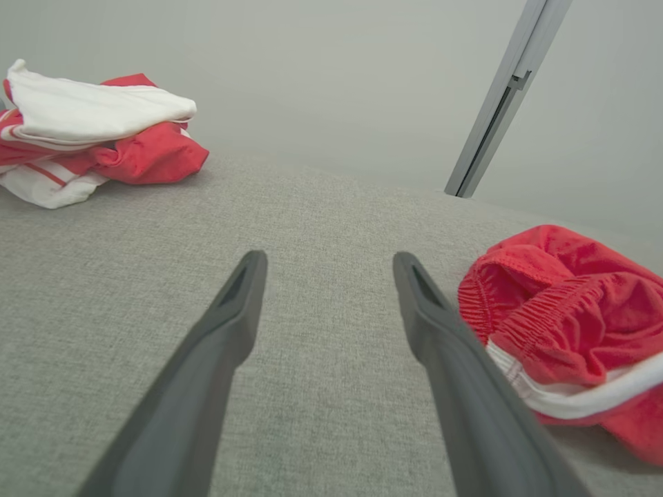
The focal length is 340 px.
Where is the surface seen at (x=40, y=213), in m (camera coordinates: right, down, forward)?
(-0.213, -0.026, 0.247)

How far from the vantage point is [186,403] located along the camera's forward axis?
0.062 m

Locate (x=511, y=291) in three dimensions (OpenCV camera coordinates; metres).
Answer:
(0.105, 0.025, 0.194)

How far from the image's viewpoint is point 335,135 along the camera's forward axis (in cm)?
67.6

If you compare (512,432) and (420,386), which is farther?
(420,386)

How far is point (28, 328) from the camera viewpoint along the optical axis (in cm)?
17.6

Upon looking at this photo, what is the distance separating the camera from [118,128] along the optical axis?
0.254 meters

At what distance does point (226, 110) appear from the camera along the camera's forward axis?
666mm

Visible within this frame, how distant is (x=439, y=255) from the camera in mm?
286

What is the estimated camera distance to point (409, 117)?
0.641 metres

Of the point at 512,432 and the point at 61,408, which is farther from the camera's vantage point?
the point at 61,408

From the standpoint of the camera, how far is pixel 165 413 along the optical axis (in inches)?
2.35

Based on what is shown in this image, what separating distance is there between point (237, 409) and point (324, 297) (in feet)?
0.281

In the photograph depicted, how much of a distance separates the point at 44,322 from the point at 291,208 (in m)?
0.187

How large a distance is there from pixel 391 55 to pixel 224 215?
477mm

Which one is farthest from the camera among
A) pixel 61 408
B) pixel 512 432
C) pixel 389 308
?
pixel 389 308

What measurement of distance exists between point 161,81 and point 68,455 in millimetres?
681

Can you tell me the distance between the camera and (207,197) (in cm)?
29.7

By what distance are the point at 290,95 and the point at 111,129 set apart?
0.447 m

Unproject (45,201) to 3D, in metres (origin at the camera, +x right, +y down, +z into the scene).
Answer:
(-0.210, -0.035, 0.247)

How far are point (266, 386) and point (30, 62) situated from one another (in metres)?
0.843

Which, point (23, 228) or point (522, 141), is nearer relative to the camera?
point (23, 228)

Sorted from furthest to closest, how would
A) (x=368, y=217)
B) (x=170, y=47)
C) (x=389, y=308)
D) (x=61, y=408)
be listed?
1. (x=170, y=47)
2. (x=368, y=217)
3. (x=389, y=308)
4. (x=61, y=408)
